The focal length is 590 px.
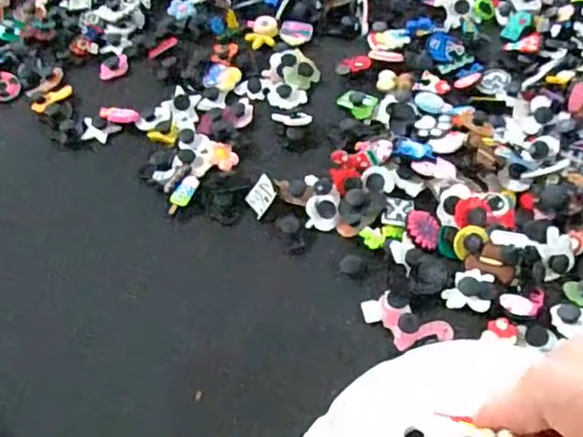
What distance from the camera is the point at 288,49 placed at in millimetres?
461

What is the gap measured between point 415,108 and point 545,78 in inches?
3.67

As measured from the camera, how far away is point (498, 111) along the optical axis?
0.40 meters

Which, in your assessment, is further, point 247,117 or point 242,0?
point 242,0

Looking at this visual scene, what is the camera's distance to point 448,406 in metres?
0.23

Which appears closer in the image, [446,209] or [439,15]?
[446,209]

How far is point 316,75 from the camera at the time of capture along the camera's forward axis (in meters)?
0.44

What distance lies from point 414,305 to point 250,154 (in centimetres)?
15.2

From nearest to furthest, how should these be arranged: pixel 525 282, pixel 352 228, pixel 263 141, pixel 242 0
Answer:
1. pixel 525 282
2. pixel 352 228
3. pixel 263 141
4. pixel 242 0

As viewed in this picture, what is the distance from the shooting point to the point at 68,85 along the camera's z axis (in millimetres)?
458

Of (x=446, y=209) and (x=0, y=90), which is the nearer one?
(x=446, y=209)

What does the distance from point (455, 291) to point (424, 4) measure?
26.3cm

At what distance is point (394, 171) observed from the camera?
377 millimetres

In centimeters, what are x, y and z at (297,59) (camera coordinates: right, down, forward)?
(0.5, -12.0, 44.9)

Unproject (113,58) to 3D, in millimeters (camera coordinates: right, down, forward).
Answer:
(-142, -128, 474)

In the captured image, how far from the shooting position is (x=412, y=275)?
0.33 metres

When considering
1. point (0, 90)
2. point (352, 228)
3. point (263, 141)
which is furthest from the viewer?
point (0, 90)

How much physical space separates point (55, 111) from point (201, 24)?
0.14 metres

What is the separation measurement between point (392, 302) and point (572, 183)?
0.13 meters

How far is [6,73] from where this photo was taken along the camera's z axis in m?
0.47

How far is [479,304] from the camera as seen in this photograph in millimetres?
323

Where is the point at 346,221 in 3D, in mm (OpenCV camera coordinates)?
(34, 2, 362)
